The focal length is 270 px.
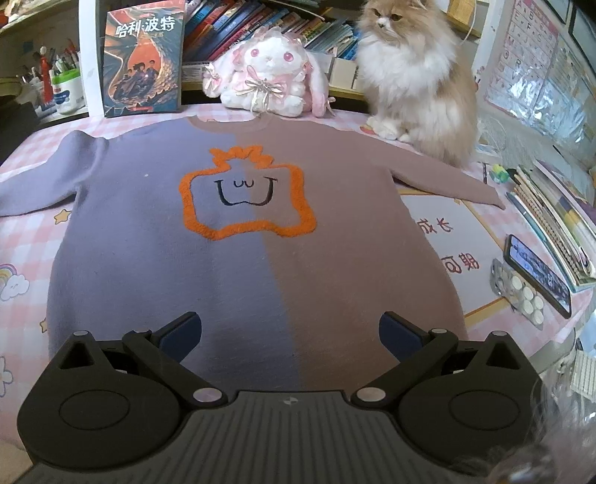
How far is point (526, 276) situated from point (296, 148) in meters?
0.383

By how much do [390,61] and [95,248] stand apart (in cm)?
49.3

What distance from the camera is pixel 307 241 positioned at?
0.261 meters

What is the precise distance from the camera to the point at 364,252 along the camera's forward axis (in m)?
0.262

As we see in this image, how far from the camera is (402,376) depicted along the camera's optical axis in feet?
0.202

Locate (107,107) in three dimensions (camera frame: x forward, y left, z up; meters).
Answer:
(0.413, 0.357, 0.280)

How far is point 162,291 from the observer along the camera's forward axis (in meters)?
0.198

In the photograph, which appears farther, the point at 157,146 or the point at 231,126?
the point at 231,126

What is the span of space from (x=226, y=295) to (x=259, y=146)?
0.251 meters

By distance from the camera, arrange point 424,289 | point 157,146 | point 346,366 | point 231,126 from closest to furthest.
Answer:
point 346,366
point 424,289
point 157,146
point 231,126

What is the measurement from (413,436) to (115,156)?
0.413 meters

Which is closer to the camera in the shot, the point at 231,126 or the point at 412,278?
the point at 412,278

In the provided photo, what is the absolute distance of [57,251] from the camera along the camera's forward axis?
0.201 metres

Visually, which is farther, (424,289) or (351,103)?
(351,103)

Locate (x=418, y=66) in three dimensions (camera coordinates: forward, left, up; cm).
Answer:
(34.7, -21.4, 29.8)

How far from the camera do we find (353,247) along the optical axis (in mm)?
264

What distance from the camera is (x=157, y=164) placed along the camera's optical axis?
12.37 inches

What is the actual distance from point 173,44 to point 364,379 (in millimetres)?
562

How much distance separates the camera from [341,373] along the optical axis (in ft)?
0.572

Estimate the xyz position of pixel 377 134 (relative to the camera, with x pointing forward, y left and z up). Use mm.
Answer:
(501, -179, 226)

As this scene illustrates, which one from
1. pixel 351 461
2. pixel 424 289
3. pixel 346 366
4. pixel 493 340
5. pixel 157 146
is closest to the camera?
pixel 351 461

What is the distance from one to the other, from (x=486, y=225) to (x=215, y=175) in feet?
1.319

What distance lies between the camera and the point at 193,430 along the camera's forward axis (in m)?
0.043
